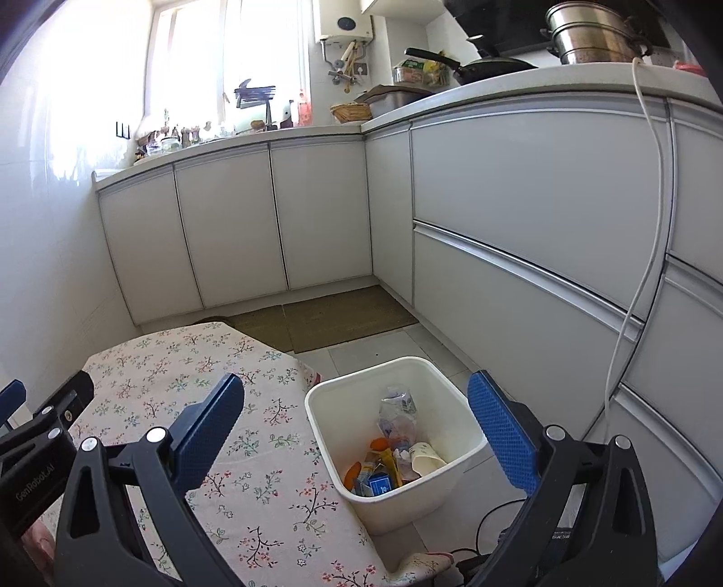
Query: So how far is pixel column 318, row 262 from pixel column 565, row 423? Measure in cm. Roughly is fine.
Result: 110
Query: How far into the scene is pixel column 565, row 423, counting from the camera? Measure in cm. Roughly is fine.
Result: 40
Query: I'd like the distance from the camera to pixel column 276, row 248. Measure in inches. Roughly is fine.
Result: 45
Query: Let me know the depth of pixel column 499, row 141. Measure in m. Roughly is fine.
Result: 0.44
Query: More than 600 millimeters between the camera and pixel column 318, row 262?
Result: Yes
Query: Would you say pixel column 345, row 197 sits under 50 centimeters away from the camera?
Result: No
